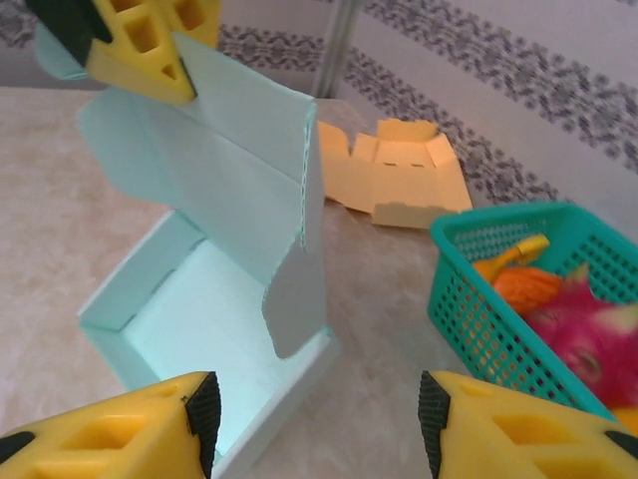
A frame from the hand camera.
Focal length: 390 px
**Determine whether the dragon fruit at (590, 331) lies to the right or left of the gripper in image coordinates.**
right

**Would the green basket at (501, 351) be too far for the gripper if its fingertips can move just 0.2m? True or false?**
true

